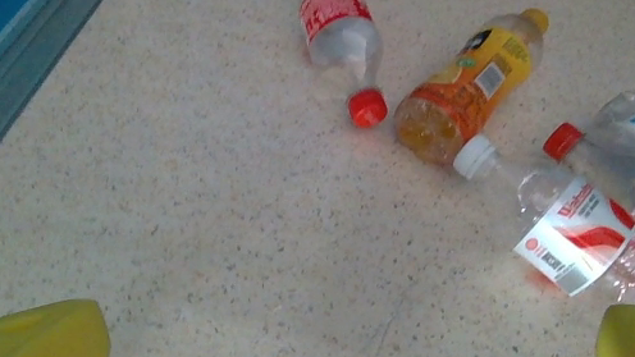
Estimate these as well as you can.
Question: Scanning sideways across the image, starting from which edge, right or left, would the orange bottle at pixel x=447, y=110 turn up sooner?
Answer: right

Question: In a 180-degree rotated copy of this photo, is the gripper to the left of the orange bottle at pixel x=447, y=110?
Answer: no

